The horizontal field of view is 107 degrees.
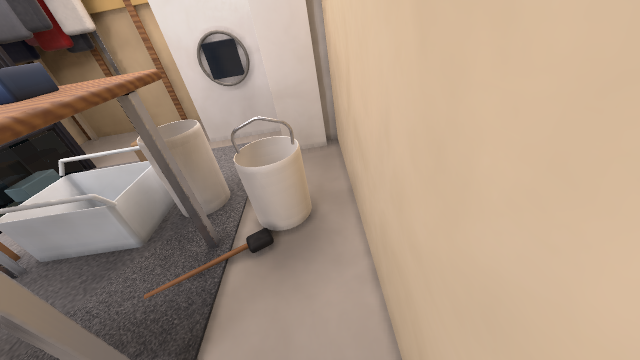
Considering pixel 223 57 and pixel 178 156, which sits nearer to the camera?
pixel 178 156

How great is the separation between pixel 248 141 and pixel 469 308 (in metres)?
2.248

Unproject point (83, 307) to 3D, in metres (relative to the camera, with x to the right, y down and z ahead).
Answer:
(-0.994, 0.536, 1.000)

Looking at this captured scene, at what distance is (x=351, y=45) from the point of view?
71.6 cm

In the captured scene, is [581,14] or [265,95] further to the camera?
[265,95]

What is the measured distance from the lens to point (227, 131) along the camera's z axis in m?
2.357

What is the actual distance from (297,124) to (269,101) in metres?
0.569

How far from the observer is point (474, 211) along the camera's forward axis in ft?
0.733

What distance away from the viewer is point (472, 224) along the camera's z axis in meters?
0.230

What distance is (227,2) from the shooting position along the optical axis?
1798mm

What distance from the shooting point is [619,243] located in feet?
0.367

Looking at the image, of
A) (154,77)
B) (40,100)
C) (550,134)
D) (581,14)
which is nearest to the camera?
(581,14)

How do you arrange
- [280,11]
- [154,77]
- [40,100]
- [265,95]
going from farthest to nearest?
1. [265,95]
2. [280,11]
3. [154,77]
4. [40,100]

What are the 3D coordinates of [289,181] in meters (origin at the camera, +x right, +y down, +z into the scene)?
(-0.138, 0.007, 1.078)

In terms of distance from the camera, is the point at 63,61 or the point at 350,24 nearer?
the point at 350,24

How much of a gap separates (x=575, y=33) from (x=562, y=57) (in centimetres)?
1.1

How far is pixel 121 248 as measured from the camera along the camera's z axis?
125.4 centimetres

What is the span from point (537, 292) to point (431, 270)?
0.658 ft

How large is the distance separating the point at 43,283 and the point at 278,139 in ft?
4.350

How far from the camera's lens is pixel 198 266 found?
1.088 meters

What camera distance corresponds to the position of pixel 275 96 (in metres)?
1.714

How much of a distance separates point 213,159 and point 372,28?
116.8cm

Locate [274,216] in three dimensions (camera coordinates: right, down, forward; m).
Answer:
(-0.221, 0.177, 1.155)
